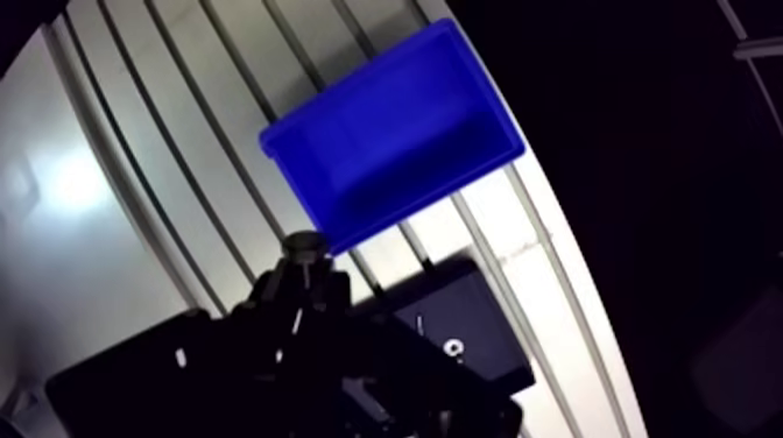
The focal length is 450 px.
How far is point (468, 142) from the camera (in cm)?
34.4
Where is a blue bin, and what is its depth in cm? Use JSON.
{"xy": [403, 133], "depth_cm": 35.3}
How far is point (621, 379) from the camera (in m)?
0.395
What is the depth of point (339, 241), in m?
0.320
